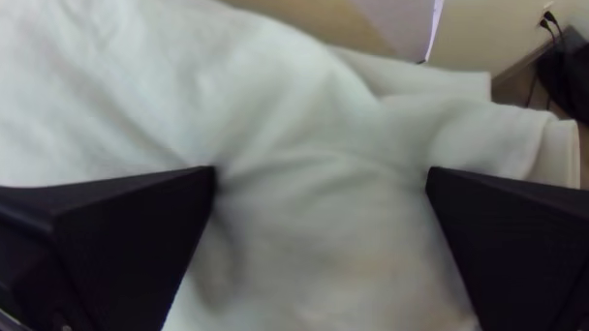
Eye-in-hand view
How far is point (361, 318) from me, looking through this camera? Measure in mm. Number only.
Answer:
94
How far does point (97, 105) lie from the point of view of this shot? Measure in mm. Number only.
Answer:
117
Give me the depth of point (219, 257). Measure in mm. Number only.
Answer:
104
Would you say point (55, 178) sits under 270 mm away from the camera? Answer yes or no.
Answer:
yes
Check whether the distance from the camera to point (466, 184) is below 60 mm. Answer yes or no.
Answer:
no
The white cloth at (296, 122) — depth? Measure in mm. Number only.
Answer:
108
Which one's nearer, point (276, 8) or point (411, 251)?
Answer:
point (411, 251)
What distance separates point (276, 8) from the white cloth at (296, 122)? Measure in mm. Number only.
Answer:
130
